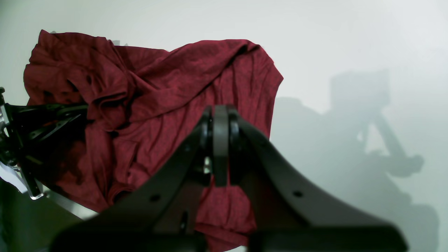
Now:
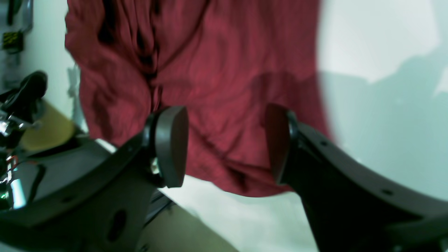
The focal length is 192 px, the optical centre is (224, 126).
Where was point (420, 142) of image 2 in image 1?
[334, 184]
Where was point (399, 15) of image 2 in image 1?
[321, 116]
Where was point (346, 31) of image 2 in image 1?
[296, 119]
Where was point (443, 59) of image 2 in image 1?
[341, 141]
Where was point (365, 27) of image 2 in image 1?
[306, 119]
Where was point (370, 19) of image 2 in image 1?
[308, 115]
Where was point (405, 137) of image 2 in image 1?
[328, 181]
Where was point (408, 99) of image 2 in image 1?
[327, 160]
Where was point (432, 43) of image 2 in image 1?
[336, 132]
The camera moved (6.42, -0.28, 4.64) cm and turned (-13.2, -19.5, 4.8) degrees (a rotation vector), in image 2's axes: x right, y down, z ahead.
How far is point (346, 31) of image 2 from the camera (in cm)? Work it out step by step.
Same point in image 1: (296, 119)
Lens distortion: small
Without the rotation = (296, 119) rotated by (13.2, 19.5, -4.8) degrees = (388, 55)
Parallax in x = 388 − 346 = 42 px
Pixels from centre = 388 − 224 = 164 px
Depth = (focal length × move right − pixels from centre × move ahead) ÷ parallax = (192 × 6.42 − 164 × 4.64) ÷ 42 = (1232.64 − 760.96) ÷ 42 = 471.68 ÷ 42 = 11.2 cm
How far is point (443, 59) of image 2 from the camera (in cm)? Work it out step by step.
Same point in image 1: (341, 141)
Lens distortion: too large to triangulate
Estimated depth ≈ 9.3 cm
